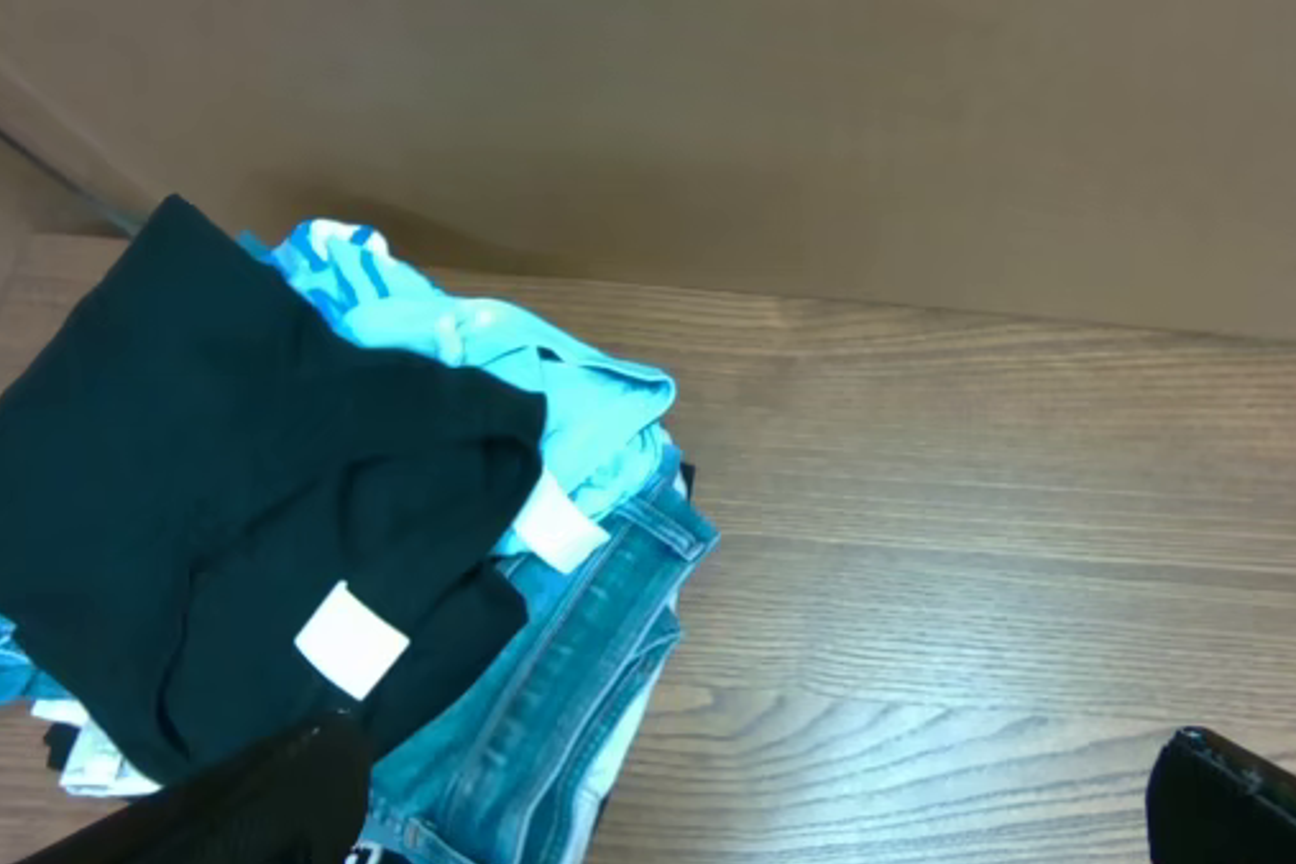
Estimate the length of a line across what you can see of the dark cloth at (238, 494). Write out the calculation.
True size ≈ 19.9 cm
Edge pixels: (57, 338), (465, 691)
Size in pixels = √((465 - 57)² + (691 - 338)²) = 540 px
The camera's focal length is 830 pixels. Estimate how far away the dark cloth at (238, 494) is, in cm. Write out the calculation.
Depth = focal length · true size / size in pixels = 830 · 19.9 / 540 = 30.6 cm
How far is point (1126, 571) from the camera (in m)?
0.496
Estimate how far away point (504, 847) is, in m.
0.328
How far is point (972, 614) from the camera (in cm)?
48.3
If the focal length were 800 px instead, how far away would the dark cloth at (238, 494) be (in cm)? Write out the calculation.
Depth = focal length · true size / size in pixels = 800 · 19.9 / 540 = 29.5 cm
